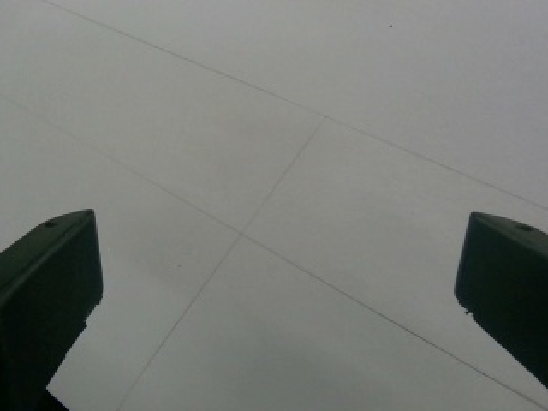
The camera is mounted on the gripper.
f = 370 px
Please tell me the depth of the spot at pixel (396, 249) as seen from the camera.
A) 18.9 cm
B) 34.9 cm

A

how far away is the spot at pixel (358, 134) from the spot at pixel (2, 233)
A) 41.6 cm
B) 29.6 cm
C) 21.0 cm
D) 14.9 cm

C

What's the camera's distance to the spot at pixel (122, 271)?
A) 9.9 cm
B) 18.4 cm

B

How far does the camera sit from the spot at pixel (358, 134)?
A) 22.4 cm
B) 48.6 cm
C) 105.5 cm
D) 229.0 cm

A

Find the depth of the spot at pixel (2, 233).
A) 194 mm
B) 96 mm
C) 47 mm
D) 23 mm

A

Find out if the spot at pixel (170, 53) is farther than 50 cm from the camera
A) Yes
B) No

B

